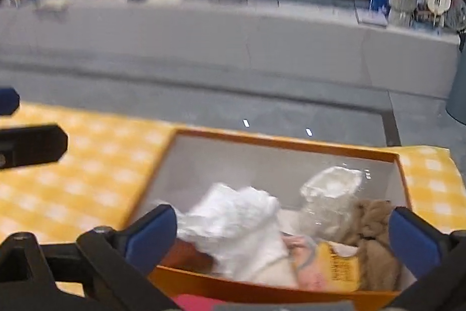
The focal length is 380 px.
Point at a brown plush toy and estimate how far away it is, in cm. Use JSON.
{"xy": [369, 233], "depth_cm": 37.4}
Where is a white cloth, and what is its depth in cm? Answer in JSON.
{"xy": [233, 226], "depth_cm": 34.0}
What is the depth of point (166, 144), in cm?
44.3
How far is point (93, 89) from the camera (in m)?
1.598
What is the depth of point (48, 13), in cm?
178.7
